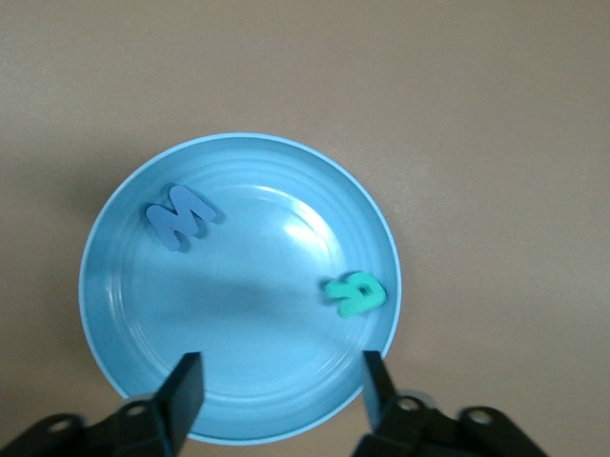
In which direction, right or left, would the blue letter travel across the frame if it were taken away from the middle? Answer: Left
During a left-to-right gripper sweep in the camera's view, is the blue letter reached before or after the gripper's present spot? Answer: Before
